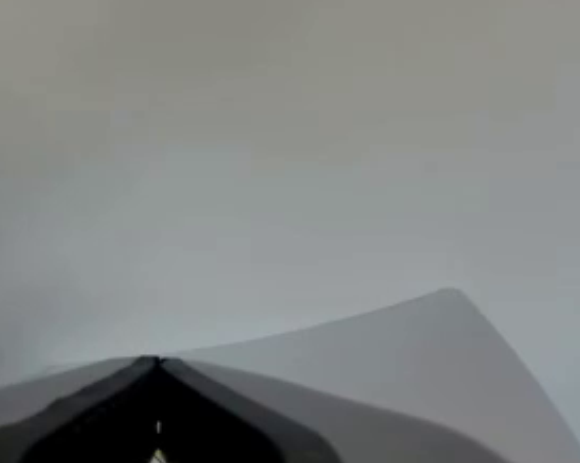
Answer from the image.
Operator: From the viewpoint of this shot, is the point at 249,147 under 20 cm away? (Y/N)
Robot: N
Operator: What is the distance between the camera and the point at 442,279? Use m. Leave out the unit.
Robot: 0.448
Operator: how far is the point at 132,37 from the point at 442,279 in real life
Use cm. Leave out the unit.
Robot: 51.8
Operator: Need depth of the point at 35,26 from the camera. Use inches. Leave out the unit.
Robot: 12.9
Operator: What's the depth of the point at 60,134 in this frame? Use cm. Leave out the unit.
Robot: 38.3
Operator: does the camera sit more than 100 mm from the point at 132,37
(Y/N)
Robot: Y
